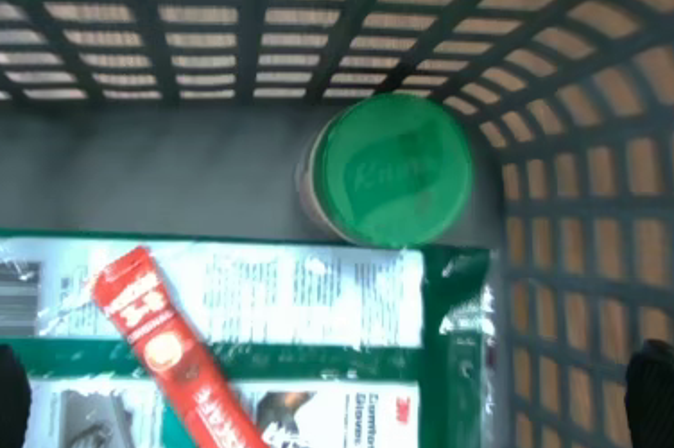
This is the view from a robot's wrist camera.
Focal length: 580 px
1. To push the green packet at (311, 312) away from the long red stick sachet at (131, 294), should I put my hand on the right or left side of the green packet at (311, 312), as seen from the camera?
Left
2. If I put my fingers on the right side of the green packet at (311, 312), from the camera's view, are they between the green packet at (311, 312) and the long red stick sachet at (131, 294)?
No
